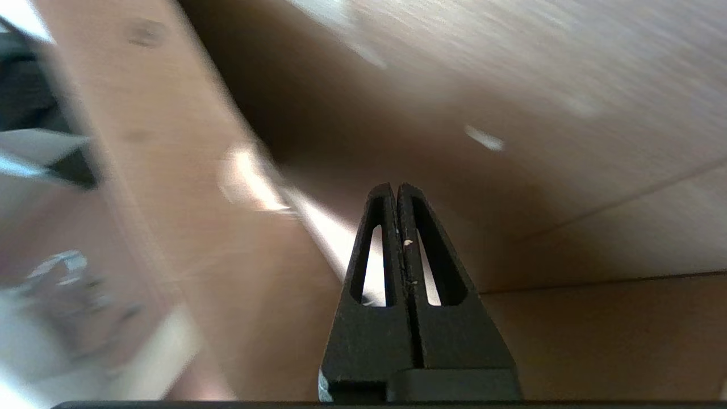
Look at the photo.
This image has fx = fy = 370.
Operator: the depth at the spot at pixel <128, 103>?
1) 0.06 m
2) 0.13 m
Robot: 2)
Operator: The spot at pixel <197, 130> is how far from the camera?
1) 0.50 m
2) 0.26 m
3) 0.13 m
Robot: 3)
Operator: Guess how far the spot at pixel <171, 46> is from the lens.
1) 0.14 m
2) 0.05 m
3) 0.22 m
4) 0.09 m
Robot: 1)
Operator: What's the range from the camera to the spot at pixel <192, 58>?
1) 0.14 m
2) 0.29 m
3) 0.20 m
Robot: 1)
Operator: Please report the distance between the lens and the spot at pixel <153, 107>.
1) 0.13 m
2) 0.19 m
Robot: 1)
